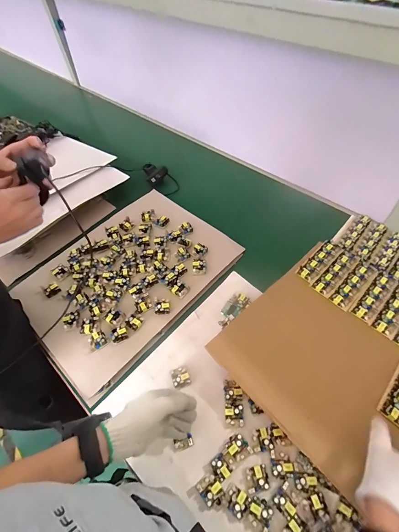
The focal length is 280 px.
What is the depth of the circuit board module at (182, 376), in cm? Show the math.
Opposite edges: (176, 368), (184, 387)
True size ≈ 4.0 cm
Apparent size = √((184 - 176)² + (387 - 368)²) = 21 px
Depth = focal length × true size / apparent size = 280 × 4.0 / 21 = 53.3 cm
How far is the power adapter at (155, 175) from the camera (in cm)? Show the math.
Opposite edges: (142, 170), (167, 170)
True size ≈ 8.1 cm
Apparent size = 167 - 142 = 25 px
Depth = focal length × true size / apparent size = 280 × 8.1 / 25 = 90.7 cm
